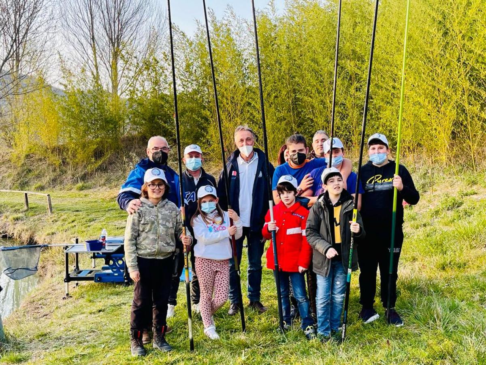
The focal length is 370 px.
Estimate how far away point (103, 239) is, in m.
4.84
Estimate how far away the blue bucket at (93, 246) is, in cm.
456.2
